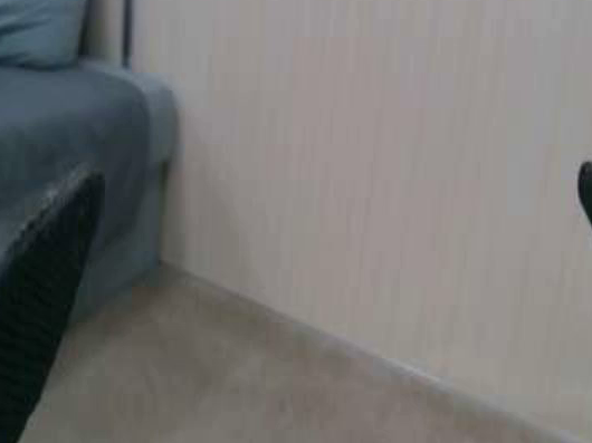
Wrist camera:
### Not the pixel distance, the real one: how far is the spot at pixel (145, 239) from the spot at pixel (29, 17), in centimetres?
35.4cm

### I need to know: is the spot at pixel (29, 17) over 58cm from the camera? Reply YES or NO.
YES

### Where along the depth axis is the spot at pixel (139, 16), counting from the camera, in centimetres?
100.0cm

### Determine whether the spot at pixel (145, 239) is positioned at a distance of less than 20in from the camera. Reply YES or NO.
NO

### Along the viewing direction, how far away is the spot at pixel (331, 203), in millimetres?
923mm

